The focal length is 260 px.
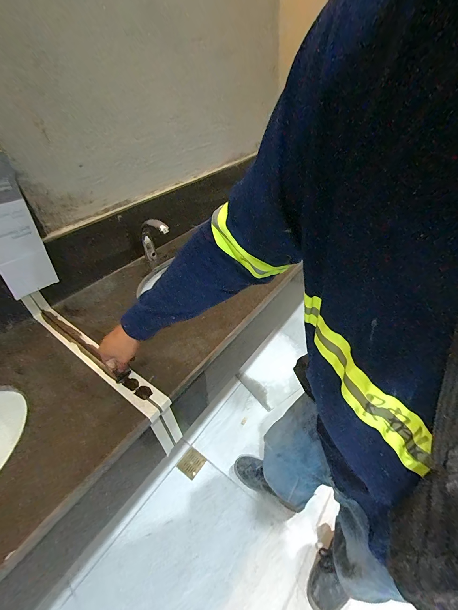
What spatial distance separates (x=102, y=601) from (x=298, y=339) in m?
1.419

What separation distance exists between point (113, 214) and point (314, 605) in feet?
4.833

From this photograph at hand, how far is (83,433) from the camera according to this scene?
0.527m

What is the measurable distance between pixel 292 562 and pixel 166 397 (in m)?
0.891

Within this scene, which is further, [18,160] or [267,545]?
[267,545]

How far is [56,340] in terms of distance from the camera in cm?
75.7

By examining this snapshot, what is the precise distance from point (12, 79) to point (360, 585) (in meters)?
1.270

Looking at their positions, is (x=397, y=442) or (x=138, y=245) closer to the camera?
(x=397, y=442)

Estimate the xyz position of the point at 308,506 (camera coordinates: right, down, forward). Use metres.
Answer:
(0.315, 0.800, 1.043)

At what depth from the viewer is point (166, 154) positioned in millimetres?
1054

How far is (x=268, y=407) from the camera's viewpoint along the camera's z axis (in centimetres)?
140.9

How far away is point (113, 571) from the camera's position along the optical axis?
96.4 cm

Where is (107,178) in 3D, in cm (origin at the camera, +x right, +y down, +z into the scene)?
(-42.1, -43.6, 91.0)

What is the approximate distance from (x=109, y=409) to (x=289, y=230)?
0.532 m

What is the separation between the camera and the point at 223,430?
4.351ft

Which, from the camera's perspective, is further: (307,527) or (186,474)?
(186,474)

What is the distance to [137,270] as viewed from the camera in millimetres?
1010

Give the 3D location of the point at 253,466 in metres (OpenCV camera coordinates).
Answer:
(0.104, 0.686, 1.113)

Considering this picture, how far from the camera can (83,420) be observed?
551 millimetres

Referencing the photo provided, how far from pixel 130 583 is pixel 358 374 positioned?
4.135 ft

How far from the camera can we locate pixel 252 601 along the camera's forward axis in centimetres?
88.0

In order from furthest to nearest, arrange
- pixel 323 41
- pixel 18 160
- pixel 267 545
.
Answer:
pixel 267 545 → pixel 18 160 → pixel 323 41

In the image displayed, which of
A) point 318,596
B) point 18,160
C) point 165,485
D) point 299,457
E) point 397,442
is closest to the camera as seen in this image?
point 397,442
